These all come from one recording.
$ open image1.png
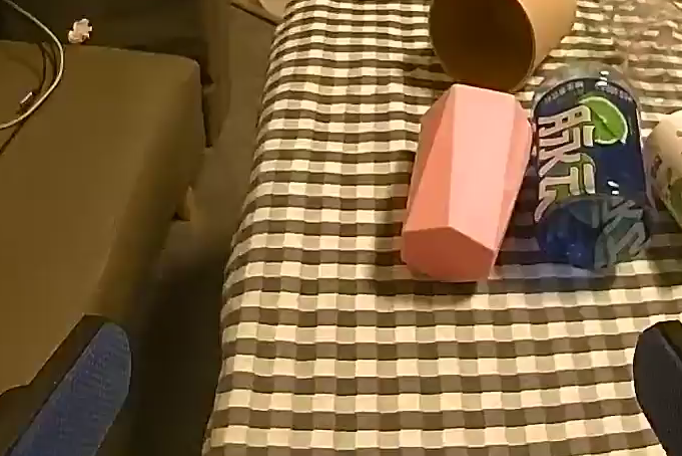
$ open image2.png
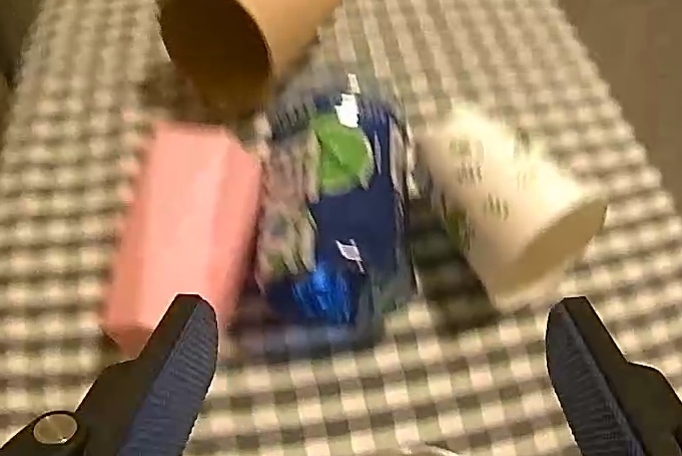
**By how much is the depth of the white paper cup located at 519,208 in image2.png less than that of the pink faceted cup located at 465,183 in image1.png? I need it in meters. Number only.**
0.048

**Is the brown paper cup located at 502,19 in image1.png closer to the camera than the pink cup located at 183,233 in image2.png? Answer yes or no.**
No.

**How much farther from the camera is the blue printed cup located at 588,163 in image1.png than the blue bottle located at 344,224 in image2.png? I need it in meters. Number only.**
0.055

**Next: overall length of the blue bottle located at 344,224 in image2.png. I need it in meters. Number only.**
0.128

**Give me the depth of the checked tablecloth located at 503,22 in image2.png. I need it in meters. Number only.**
0.437

